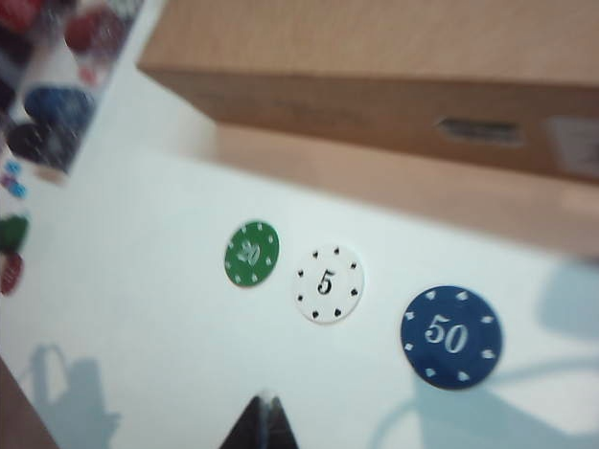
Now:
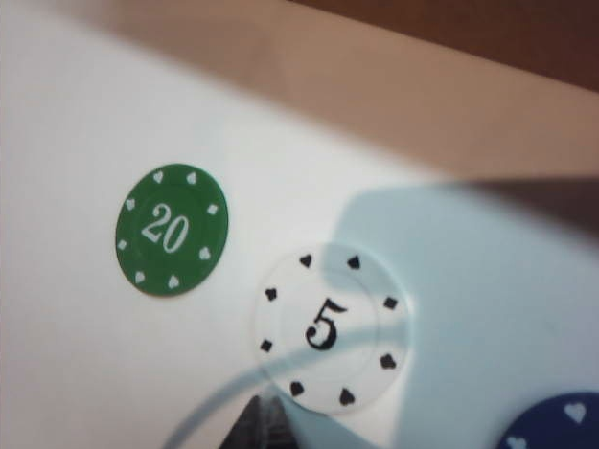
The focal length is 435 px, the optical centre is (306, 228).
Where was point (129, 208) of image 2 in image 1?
[230, 246]
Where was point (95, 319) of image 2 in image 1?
[216, 306]
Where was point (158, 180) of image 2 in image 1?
[244, 231]
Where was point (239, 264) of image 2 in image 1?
[285, 263]
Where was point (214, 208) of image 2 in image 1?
[271, 239]
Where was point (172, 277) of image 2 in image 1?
[253, 275]
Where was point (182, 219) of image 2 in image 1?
[256, 247]
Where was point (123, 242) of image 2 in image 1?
[228, 263]
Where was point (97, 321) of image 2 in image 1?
[217, 306]
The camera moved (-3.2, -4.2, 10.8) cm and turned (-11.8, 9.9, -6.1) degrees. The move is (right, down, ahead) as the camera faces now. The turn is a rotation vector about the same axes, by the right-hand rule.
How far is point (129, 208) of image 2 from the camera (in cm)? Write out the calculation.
Same point in image 1: (230, 246)
Lens distortion: small
Without the rotation = (230, 246) rotated by (11.8, -9.9, 6.1) degrees = (151, 141)
Parallax in y = 141 - 208 = -67 px
Pixels from centre = 141 - 228 = -87 px
Depth = (focal length * move down - pixels from centre * move ahead) / parallax = (435 * (-4.2) - (-87) * 10.8) / (-67) = (-1827 - (-939.6)) / (-67) = -887.4 / (-67) = 13.2 cm
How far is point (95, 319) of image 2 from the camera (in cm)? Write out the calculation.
Same point in image 1: (216, 306)
Lens distortion: small
Without the rotation = (216, 306) rotated by (11.8, -9.9, 6.1) degrees = (132, 203)
Parallax in y = 203 - 319 = -116 px
Pixels from centre = 203 - 228 = -25 px
Depth = (focal length * move down - pixels from centre * move ahead) / parallax = (435 * (-4.2) - (-25) * 10.8) / (-116) = (-1827 - (-270)) / (-116) = -1557 / (-116) = 13.4 cm
